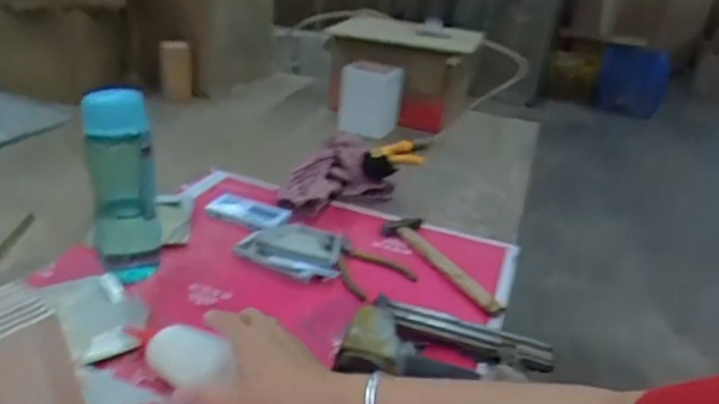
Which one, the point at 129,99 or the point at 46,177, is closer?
the point at 129,99

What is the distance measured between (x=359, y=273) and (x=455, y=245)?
0.742 feet

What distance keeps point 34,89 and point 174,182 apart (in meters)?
0.503

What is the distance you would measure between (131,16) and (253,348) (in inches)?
40.03

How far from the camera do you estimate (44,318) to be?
0.464 meters

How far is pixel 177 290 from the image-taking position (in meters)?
0.715

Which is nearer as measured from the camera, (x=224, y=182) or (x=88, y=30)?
(x=224, y=182)

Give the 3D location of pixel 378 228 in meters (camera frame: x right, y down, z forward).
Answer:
(0.031, 0.044, 0.921)

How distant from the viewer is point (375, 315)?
61.9 cm

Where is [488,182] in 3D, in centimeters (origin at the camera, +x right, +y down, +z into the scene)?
(24.6, -3.8, 107.8)

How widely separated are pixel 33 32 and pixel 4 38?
10.0 cm

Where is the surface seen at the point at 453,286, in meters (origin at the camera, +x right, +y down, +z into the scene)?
(0.126, 0.113, 0.760)

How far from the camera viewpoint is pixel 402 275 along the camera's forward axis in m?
0.773

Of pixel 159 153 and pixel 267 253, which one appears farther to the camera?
pixel 159 153

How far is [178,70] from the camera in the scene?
4.362 ft

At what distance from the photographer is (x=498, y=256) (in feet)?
3.088

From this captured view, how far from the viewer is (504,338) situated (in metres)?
0.649

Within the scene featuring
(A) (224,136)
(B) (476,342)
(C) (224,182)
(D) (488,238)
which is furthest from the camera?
(A) (224,136)

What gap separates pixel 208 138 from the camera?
1.552m

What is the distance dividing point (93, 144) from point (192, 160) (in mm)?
1029

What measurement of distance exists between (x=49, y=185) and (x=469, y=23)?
40.96 inches

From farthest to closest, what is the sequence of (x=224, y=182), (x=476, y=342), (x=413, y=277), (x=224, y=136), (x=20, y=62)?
(x=224, y=136) → (x=20, y=62) → (x=224, y=182) → (x=413, y=277) → (x=476, y=342)

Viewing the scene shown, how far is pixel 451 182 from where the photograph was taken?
1.040 m
